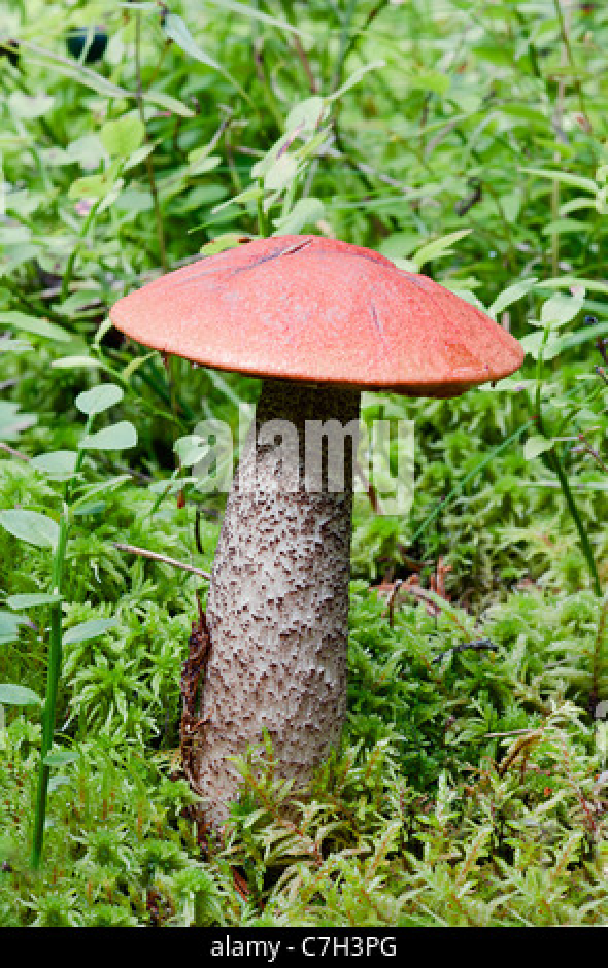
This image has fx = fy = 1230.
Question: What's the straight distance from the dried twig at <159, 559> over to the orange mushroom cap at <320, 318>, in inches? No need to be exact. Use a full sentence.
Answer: The 3D distance between the dried twig at <159, 559> and the orange mushroom cap at <320, 318> comes to 5 in.

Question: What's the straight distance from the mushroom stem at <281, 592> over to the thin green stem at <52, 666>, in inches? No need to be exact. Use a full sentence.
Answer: The 3D distance between the mushroom stem at <281, 592> and the thin green stem at <52, 666> comes to 3 in.

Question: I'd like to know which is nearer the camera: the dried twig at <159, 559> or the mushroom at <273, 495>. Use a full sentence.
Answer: Of the dried twig at <159, 559> and the mushroom at <273, 495>, nearest the camera position is the mushroom.

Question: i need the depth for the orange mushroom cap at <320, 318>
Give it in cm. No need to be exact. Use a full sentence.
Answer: The distance between the lens and the orange mushroom cap at <320, 318> is 31 cm.

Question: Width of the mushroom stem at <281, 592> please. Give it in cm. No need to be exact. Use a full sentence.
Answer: Edge to edge, the mushroom stem at <281, 592> spans 4 cm.

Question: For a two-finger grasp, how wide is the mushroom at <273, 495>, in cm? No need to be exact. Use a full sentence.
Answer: The estimated width of the mushroom at <273, 495> is 11 cm.

